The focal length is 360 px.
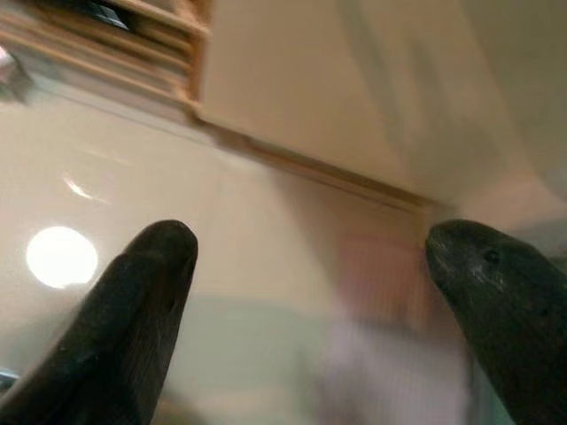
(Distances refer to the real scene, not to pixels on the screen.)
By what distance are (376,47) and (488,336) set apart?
0.422 meters

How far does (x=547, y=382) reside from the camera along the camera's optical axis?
6.1 centimetres

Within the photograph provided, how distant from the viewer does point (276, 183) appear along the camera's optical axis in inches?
33.23

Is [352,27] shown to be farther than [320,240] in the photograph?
No

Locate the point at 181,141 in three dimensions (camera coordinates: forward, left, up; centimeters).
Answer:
(81.0, 23.1, 15.3)

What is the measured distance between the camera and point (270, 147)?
865 mm

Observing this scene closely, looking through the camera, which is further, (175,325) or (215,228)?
(215,228)

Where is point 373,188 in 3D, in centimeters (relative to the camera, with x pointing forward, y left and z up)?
(89.3, -22.3, 5.1)

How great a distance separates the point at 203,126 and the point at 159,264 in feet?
2.646

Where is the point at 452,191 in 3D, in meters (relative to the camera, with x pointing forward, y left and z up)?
(0.826, -0.388, 0.040)

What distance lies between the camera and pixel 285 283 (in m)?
0.802

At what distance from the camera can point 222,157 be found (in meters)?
0.828

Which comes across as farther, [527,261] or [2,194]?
[2,194]

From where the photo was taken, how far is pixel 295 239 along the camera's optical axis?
82.3 centimetres

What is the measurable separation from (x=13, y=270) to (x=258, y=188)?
488 millimetres

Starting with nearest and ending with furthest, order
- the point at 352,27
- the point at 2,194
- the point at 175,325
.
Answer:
1. the point at 175,325
2. the point at 352,27
3. the point at 2,194

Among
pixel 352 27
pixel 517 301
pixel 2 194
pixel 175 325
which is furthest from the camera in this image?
pixel 2 194

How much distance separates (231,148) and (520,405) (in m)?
0.809

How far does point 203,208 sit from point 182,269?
71.7 cm

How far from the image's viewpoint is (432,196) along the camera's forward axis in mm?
864

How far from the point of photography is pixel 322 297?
81.1 cm

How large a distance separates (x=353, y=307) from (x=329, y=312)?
5.7 centimetres

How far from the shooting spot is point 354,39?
0.425 meters
